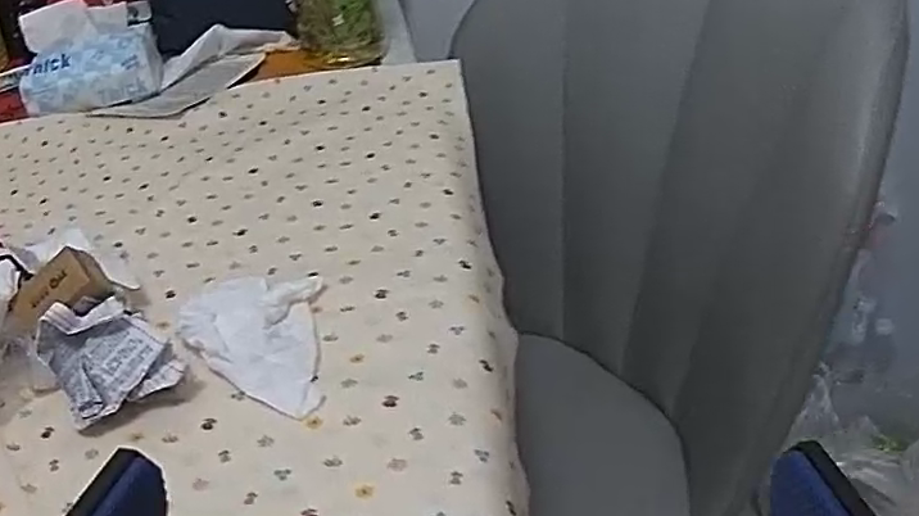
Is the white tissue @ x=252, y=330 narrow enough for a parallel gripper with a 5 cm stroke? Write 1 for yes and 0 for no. 0
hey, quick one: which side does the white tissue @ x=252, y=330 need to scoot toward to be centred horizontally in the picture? Right
